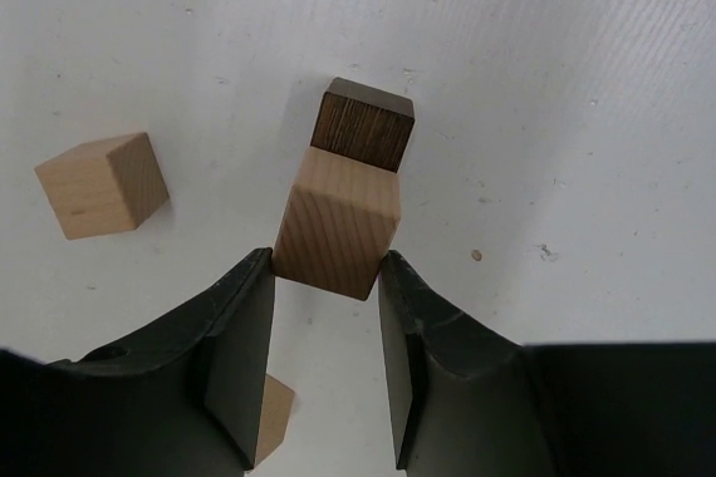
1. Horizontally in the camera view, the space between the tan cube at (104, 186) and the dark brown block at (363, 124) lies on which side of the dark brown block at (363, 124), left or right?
left
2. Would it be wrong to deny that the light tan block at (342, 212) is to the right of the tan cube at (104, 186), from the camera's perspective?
yes
